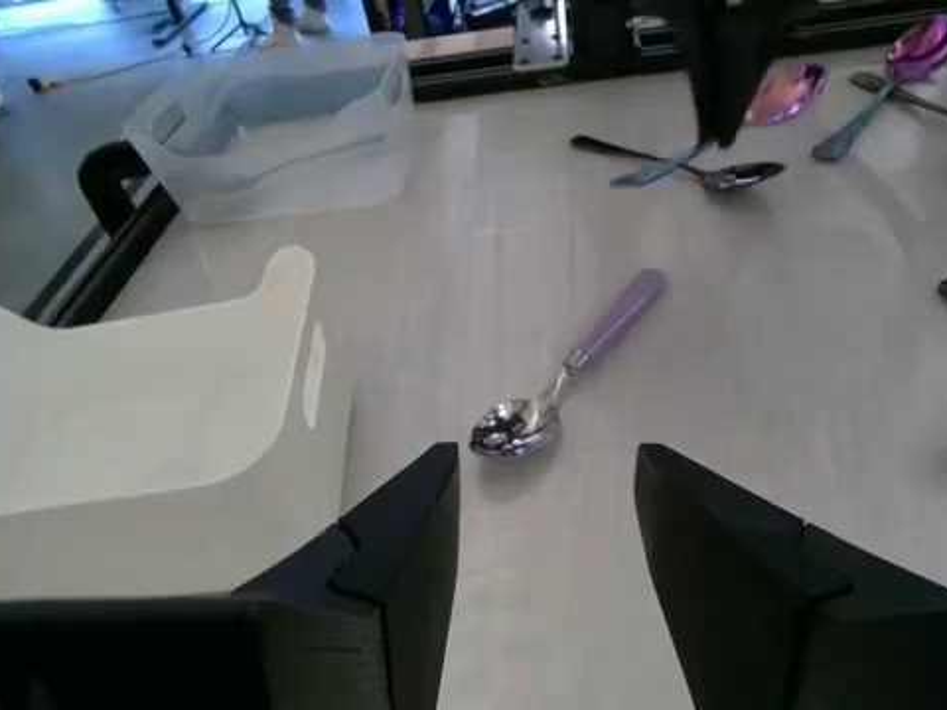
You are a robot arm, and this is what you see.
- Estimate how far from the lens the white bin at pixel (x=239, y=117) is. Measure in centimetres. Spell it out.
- Fifty-eight centimetres
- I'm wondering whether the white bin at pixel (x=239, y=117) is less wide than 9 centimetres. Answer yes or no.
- No
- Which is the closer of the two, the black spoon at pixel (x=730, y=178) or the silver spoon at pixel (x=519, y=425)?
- The silver spoon
